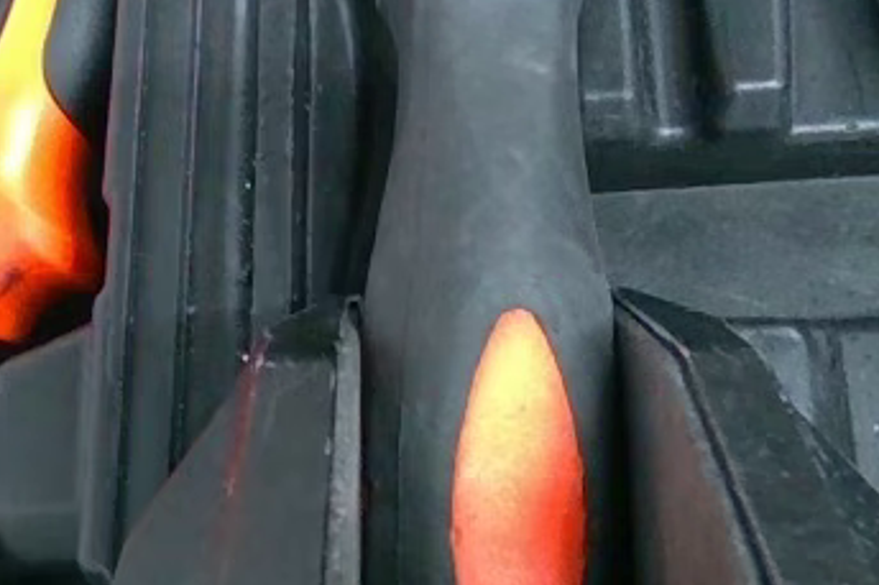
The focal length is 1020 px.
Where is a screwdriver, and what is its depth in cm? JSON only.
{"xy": [484, 425], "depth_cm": 7.5}
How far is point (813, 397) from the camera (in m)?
0.104
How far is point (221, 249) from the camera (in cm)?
10.1
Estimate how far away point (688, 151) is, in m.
0.111
